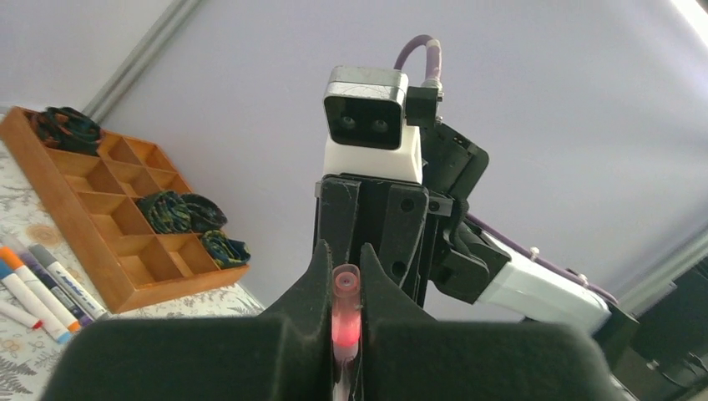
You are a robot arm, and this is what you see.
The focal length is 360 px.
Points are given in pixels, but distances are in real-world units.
line length the spot at (161, 129) to the spot at (73, 272): 39.8 centimetres.
the spot at (75, 143) rearward offset from the spot at (73, 272): 8.3 centimetres.
the spot at (144, 53) depth value: 72.1 centimetres.
